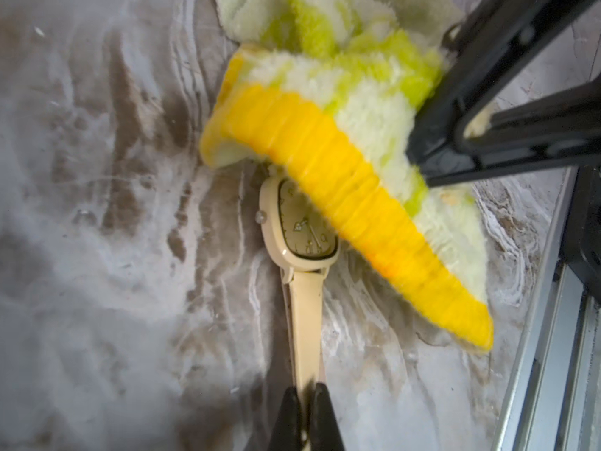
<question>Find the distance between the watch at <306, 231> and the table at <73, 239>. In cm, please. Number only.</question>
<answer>6.8</answer>
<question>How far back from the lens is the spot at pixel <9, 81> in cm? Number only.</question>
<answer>8.4</answer>
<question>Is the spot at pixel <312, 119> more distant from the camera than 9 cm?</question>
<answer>Nope</answer>
